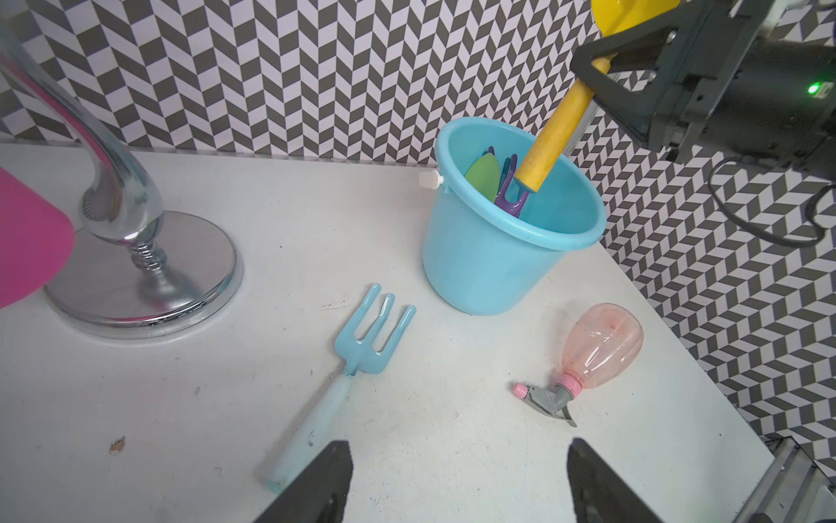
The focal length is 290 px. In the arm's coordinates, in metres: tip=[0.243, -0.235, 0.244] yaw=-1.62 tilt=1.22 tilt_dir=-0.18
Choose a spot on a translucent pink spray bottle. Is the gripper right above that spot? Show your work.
Translucent pink spray bottle: at (602, 347)
Spot straight below the gripper: (352, 514)
Gap right in the picture ≈ 0.292 m
Gap up in the picture ≈ 0.171 m
Picture right, in the arm's axes = (cos(yaw), sin(yaw)) = (cos(-1.62), sin(-1.62)) = (-0.049, -0.999)
Picture up, in the arm's axes = (-sin(yaw), cos(yaw)) = (0.999, -0.049)
Move = gap right · picture right + gap up · picture up = 0.292 · (-0.049, -0.999) + 0.171 · (0.999, -0.049) = (0.157, -0.300) m
Goal = tip + move = (0.243, -0.235) + (0.157, -0.300) = (0.400, -0.535) m
Distance to move = √(0.157² + (-0.300)²) = 0.339 m
Lined up (within 0.02 m)? 0.339 ≥ 0.02, so no
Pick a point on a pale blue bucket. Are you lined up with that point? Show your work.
Pale blue bucket: at (489, 253)
Spot straight below the gripper: (352, 514)
Gap right in the picture ≈ 0.097 m
Gap up in the picture ≈ 0.211 m
Picture right, in the arm's axes = (cos(yaw), sin(yaw)) = (cos(-1.62), sin(-1.62)) = (-0.049, -0.999)
Picture up, in the arm's axes = (-sin(yaw), cos(yaw)) = (0.999, -0.049)
Move = gap right · picture right + gap up · picture up = 0.097 · (-0.049, -0.999) + 0.211 · (0.999, -0.049) = (0.206, -0.107) m
Goal = tip + move = (0.243, -0.235) + (0.206, -0.107) = (0.449, -0.342) m
Distance to move = √(0.206² + (-0.107)²) = 0.232 m
Lined up (within 0.02 m)? 0.232 ≥ 0.02, so no
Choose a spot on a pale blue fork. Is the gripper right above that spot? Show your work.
Pale blue fork: at (358, 353)
Spot straight below the gripper: (352, 514)
Gap right in the picture ≈ -0.019 m (measured parallel to the ground, though from here the point appears right of the landing spot)
Gap up in the picture ≈ 0.135 m
Picture right, in the arm's axes = (cos(yaw), sin(yaw)) = (cos(-1.62), sin(-1.62)) = (-0.049, -0.999)
Picture up, in the arm's axes = (-sin(yaw), cos(yaw)) = (0.999, -0.049)
Move = gap right · picture right + gap up · picture up = -0.019 · (-0.049, -0.999) + 0.135 · (0.999, -0.049) = (0.136, 0.012) m
Goal = tip + move = (0.243, -0.235) + (0.136, 0.012) = (0.379, -0.223) m
Distance to move = √(0.136² + 0.012²) = 0.137 m
Lined up (within 0.02 m)? 0.137 ≥ 0.02, so no
